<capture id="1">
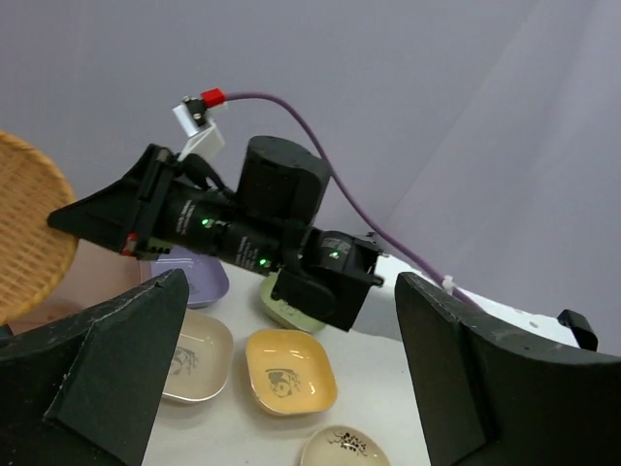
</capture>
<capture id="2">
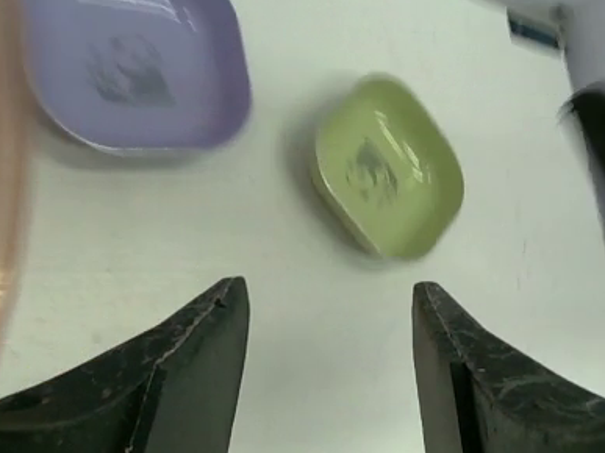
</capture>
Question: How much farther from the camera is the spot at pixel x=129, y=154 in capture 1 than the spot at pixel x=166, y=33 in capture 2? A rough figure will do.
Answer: 26 cm

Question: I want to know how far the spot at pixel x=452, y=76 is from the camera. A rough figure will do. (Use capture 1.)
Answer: around 86 cm

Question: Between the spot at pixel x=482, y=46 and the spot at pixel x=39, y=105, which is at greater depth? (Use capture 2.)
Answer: the spot at pixel x=482, y=46

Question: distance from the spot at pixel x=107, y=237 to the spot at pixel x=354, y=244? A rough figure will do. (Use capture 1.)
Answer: around 22 cm

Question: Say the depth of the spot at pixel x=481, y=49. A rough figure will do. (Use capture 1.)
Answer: around 84 cm

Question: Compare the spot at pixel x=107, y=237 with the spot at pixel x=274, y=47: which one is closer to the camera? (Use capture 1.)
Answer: the spot at pixel x=107, y=237

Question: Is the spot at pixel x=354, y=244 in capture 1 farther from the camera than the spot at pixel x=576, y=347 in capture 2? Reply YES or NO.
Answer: NO

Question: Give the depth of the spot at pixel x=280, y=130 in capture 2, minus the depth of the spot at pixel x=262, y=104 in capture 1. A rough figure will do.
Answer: -25 cm

